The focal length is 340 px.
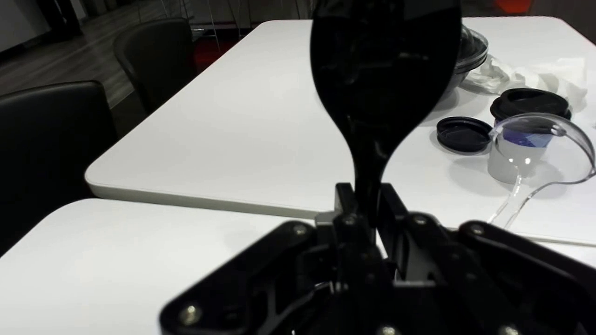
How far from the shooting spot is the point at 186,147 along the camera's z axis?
0.57 metres

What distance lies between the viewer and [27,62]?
3343 millimetres

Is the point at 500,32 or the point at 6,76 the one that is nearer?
the point at 500,32

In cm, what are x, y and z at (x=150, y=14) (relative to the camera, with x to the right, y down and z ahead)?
(-187.1, -193.7, 427.7)

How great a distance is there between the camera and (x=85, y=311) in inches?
13.52

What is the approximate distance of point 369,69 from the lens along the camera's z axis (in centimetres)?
12.8

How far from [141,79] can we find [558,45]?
98.0 cm

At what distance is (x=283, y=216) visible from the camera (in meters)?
0.44

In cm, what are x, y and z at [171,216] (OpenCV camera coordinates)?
(-16.9, 6.3, 44.7)

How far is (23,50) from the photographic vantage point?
11.934 ft

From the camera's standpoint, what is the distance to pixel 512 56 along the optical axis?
77.7 cm

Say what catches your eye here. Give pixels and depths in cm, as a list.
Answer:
- lidded cup (526, 139): 39.0 cm

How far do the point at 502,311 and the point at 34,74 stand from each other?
12.915ft

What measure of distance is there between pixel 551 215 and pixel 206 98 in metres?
0.62

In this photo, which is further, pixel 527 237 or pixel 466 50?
pixel 466 50

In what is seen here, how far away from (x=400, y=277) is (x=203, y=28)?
3551 millimetres

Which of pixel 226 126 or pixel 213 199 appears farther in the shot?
pixel 226 126

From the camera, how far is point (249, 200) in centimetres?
45.4
